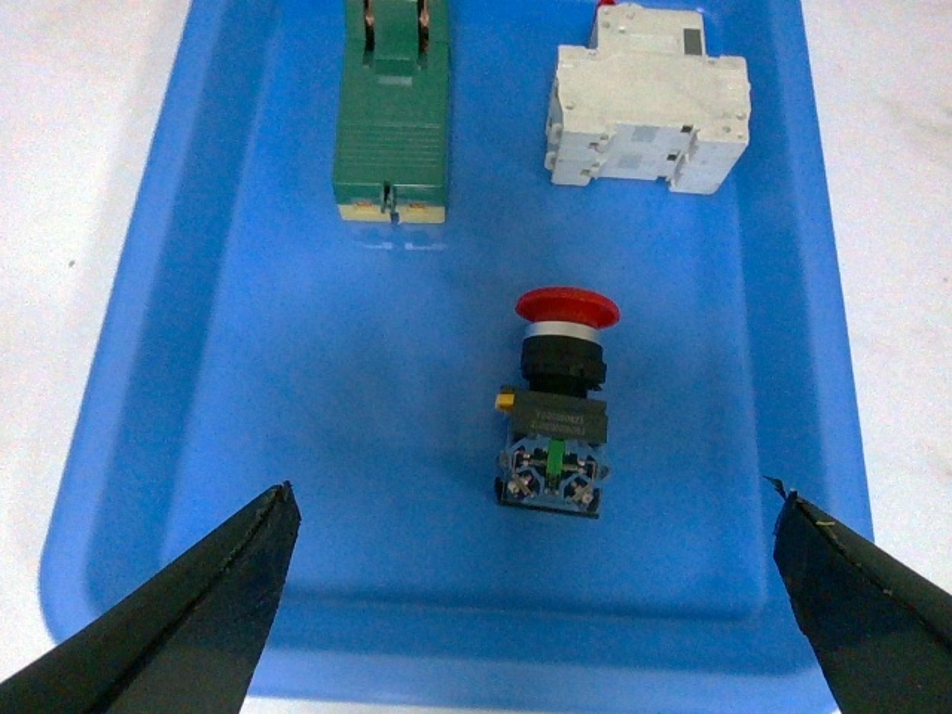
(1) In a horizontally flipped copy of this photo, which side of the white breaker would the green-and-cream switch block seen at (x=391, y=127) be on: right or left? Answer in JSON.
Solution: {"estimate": "right"}
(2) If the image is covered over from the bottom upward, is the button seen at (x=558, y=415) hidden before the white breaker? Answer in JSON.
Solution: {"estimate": "yes"}
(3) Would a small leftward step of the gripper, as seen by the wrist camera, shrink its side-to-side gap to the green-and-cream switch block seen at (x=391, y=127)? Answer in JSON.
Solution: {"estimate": "yes"}
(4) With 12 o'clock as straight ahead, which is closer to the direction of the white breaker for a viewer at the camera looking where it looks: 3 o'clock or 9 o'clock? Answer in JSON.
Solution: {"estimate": "3 o'clock"}
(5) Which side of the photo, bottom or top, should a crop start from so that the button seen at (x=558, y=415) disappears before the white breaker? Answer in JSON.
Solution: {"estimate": "bottom"}
